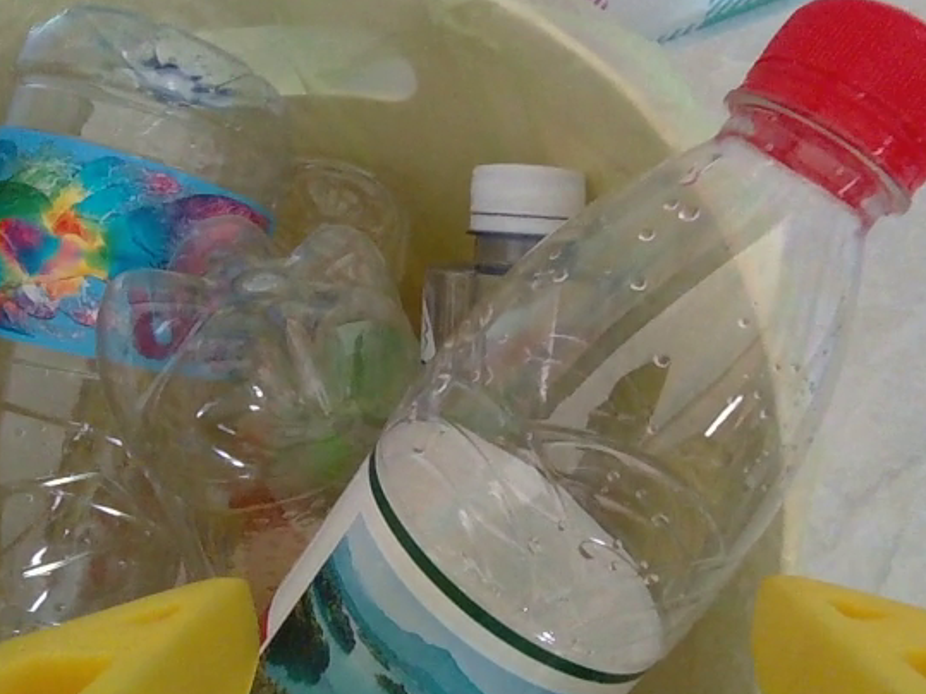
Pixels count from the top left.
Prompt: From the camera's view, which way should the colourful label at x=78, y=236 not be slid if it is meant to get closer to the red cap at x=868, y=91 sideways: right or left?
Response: left

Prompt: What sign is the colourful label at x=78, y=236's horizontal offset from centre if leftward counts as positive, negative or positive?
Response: positive

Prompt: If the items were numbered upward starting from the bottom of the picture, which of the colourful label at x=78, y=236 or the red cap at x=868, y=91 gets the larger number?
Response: the red cap

